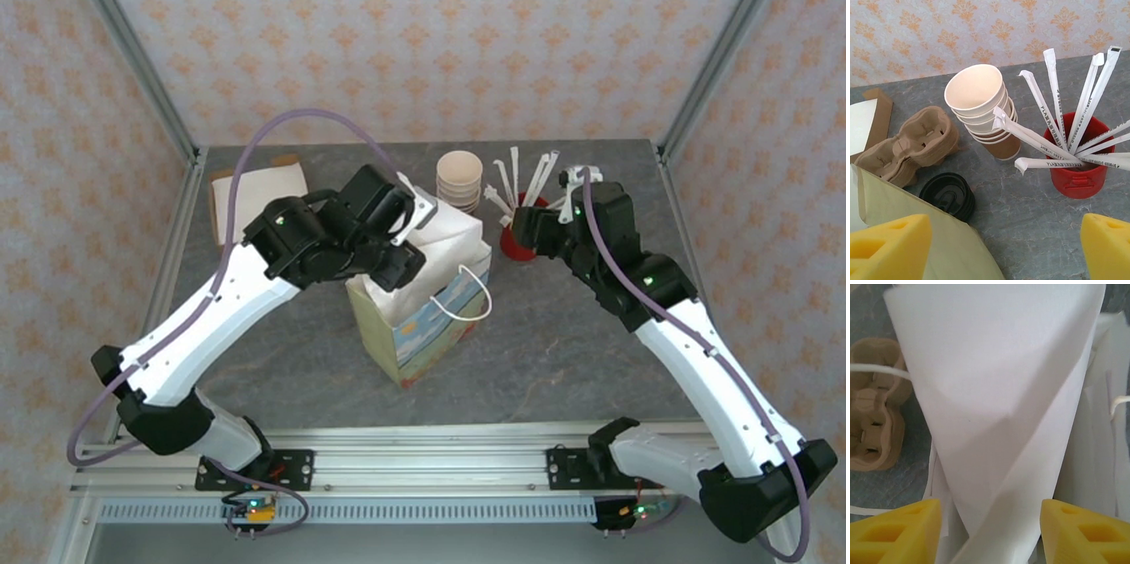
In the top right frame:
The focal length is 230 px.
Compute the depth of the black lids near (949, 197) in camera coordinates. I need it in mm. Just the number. 407
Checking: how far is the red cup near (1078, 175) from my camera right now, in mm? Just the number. 287
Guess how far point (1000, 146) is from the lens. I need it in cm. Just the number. 39.4
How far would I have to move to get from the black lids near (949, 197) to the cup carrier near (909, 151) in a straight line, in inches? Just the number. 4.7
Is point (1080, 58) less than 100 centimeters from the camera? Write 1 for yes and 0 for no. 1
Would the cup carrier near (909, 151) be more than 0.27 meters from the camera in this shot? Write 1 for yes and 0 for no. 1
